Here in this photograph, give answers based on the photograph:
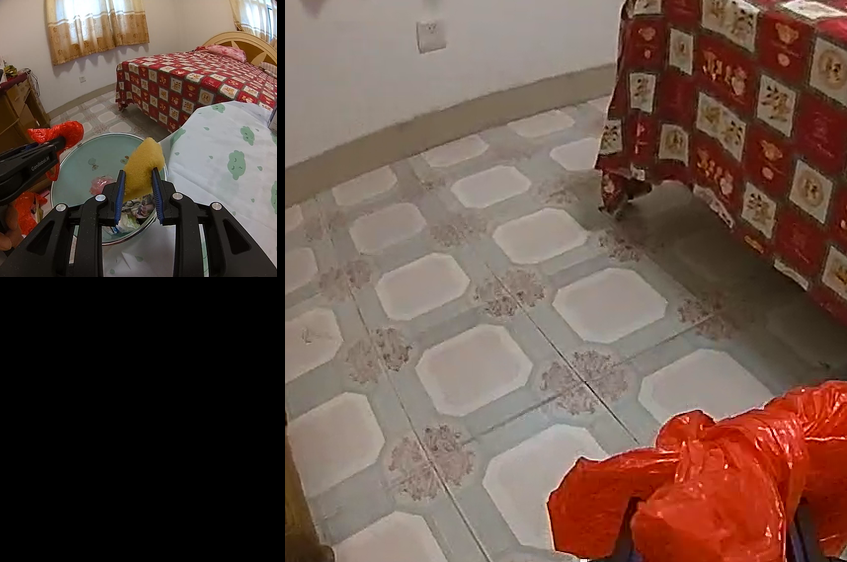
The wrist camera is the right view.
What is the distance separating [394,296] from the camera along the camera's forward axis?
1.298 m

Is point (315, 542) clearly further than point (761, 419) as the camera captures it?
Yes

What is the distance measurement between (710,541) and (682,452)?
2.2 centimetres

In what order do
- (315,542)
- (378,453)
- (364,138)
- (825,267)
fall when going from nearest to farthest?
1. (315,542)
2. (825,267)
3. (378,453)
4. (364,138)

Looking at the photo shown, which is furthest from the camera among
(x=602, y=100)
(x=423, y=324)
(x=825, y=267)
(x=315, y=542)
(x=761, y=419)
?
(x=602, y=100)

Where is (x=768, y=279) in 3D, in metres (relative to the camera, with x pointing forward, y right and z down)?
(1.205, 0.412, -0.006)

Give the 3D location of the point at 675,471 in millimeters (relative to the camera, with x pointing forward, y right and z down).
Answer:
(101, 19, 33)

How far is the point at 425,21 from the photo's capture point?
5.406ft

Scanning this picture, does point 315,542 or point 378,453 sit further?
point 378,453

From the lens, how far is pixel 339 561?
819 millimetres

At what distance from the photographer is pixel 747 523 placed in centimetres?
8.5

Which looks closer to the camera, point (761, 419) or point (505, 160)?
point (761, 419)

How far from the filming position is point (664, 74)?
3.588 ft

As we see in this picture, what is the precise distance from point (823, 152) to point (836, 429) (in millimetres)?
786

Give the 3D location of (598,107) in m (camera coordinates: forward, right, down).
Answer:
(1.993, 0.089, -0.581)

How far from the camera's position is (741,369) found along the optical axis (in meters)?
1.028

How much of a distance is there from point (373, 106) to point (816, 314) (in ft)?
4.480

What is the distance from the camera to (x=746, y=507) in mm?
88

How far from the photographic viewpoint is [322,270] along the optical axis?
141.7 cm

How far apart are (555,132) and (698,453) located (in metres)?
1.818

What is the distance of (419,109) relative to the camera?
1.801 meters

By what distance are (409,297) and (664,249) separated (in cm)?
55.8

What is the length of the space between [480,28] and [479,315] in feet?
3.261
